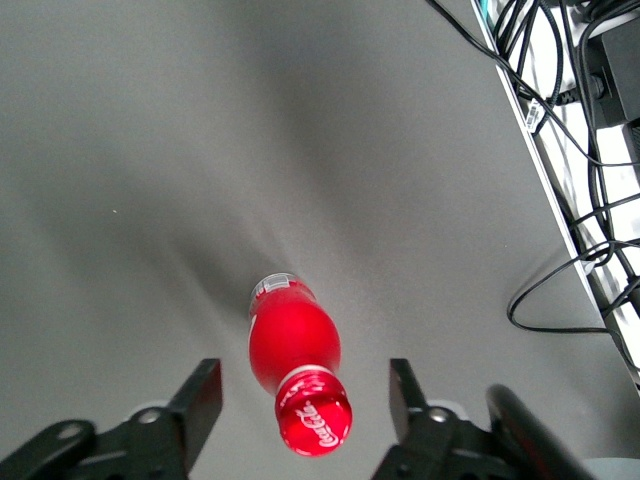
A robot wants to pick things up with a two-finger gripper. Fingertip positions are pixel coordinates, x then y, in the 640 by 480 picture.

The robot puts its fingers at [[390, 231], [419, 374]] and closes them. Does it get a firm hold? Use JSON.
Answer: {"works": false, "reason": "misses"}

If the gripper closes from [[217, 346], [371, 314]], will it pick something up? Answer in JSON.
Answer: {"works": false, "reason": "slips"}

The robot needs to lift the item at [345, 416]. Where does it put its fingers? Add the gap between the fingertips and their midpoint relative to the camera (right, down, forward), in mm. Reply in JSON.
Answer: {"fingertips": [[249, 409], [359, 366]], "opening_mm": 49, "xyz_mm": [-8, 62, 163]}

